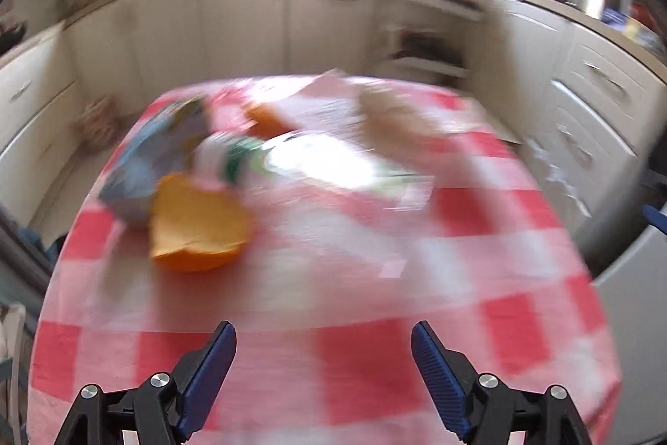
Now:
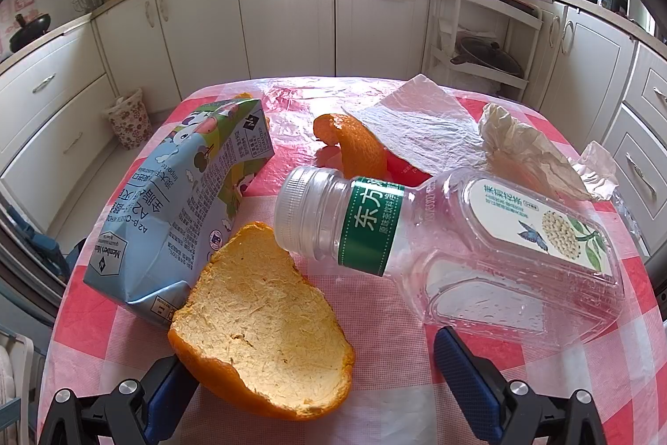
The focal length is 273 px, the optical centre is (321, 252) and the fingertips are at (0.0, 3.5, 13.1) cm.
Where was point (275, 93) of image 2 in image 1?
[224, 92]
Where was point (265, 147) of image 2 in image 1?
[210, 125]
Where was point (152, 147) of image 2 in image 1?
[134, 134]
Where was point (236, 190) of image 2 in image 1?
[190, 153]
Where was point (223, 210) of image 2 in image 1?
[181, 163]
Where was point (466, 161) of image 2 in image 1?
[344, 122]
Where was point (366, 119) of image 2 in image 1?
[281, 104]
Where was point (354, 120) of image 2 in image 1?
[266, 104]
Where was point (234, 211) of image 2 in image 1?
[189, 165]
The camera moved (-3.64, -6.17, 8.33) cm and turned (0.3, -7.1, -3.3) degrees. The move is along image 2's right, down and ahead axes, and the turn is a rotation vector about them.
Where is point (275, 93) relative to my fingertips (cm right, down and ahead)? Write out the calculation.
Match in image 1: (224, 92)
Lens distortion: too large to triangulate
Depth ≈ 24.6 cm
Right of the camera ≈ -4.9 cm
Down from the camera ≈ -16.5 cm
Offset = (right, down, depth) − fingertips = (-4.9, -16.5, 24.6) − (0.0, 3.5, 13.1) = (-4.9, -20.0, 11.5) cm
If I closed now, would that point be between the fingertips? no
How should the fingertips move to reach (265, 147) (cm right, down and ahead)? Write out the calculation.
Match in image 1: (210, 125)
Lens distortion: too large to triangulate
Depth ≈ 15.2 cm
Right of the camera ≈ -3.4 cm
Down from the camera ≈ -6.3 cm
Offset = (right, down, depth) − fingertips = (-3.4, -6.3, 15.2) − (0.0, 3.5, 13.1) = (-3.4, -9.8, 2.1) cm
If I closed now, would that point be between the fingertips? no
